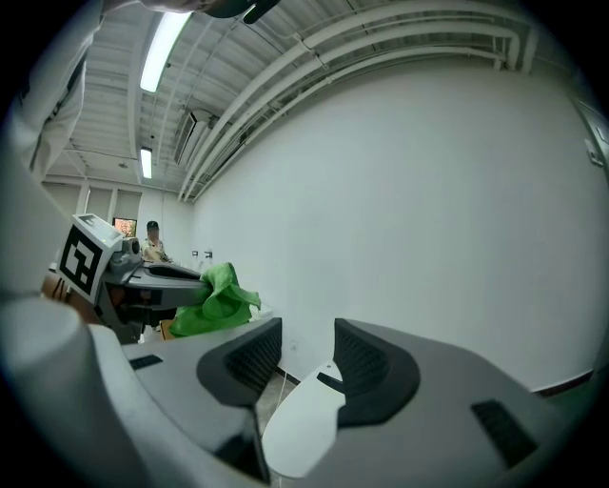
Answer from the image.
Prompt: From this vantage point, how far off is the spot at (199,157)?
Response: Depth: 172.5 cm.

Prompt: I want to know how far the spot at (421,174) is from the camera.
Response: Looks like 58.9 cm.

Prompt: Give me the difference in range between the spot at (304,231) and the spot at (198,297), the first being farther.
Response: 87.6 cm behind.

Prompt: the depth at the spot at (186,152)?
Response: It's roughly 171.7 cm from the lens.

